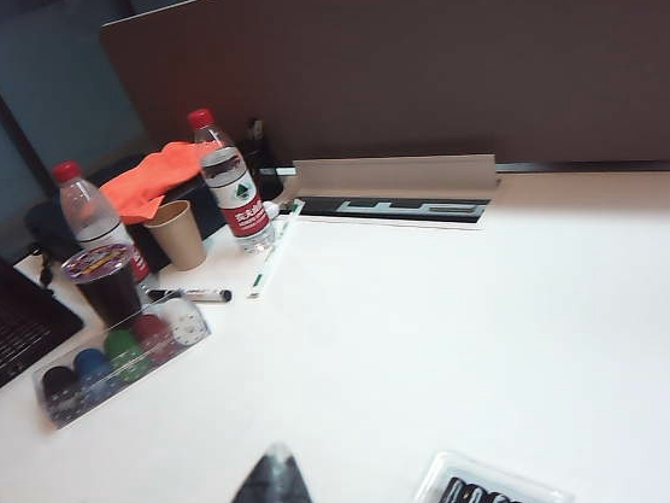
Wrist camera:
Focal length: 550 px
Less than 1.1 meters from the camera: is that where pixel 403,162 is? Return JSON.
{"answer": true}

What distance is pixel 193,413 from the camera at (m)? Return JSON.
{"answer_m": 0.60}

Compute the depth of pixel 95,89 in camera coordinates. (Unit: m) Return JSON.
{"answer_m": 3.11}

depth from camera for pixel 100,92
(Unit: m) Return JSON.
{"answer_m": 3.14}

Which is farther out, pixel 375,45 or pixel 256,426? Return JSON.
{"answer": "pixel 375,45"}

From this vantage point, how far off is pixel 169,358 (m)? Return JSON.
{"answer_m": 0.69}

